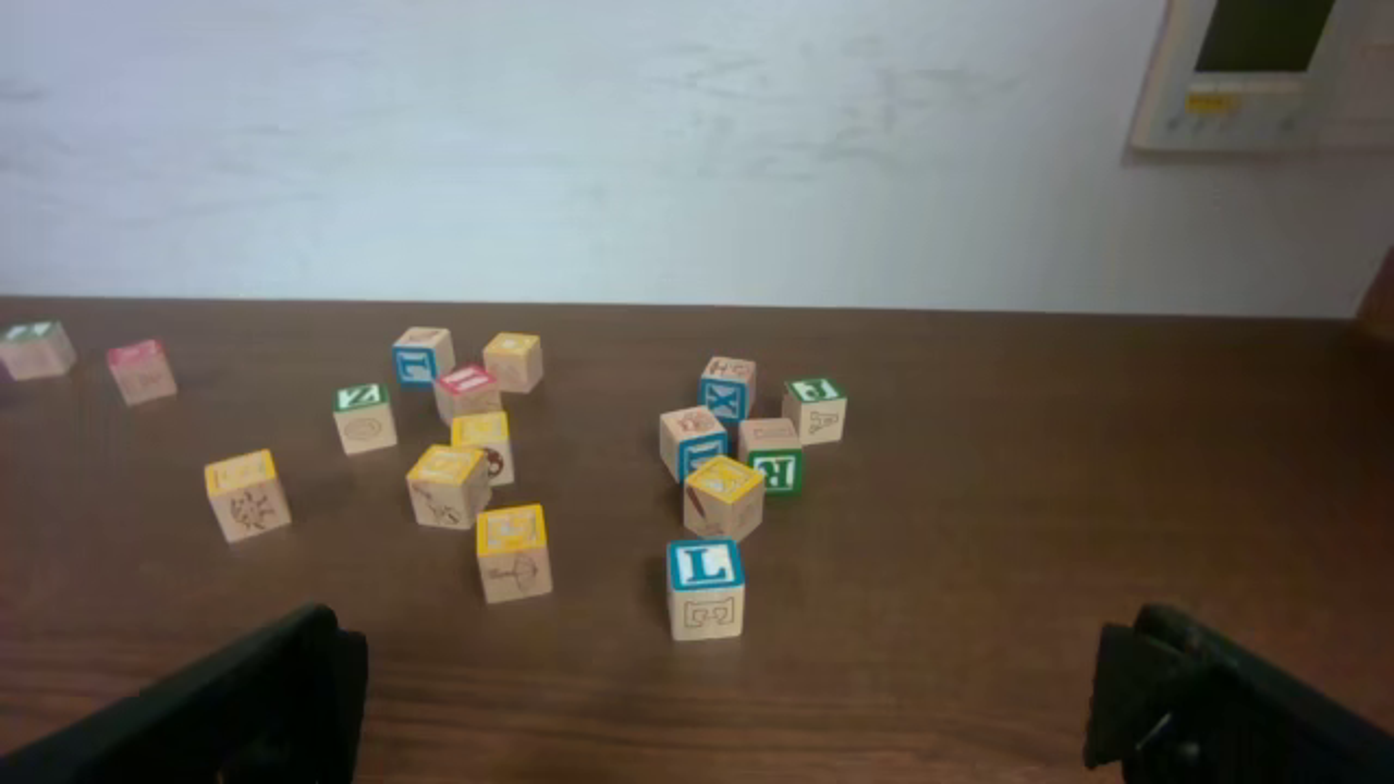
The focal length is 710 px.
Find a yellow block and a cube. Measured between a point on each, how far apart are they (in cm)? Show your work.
Yellow block: pixel (510, 525), depth ≈ 32.9 cm
Cube: pixel (245, 486), depth ≈ 35.6 cm
Difference across the image ≈ 14.3 cm
Depth difference = 35.6 − 32.9 = 2.7 cm
Straight-line distance = √(difference across the image² + depth difference²) = √(14.3² + 2.7²) = 14.6 cm
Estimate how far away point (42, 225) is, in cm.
61.7
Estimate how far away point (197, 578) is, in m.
0.340
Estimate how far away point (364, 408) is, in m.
0.426
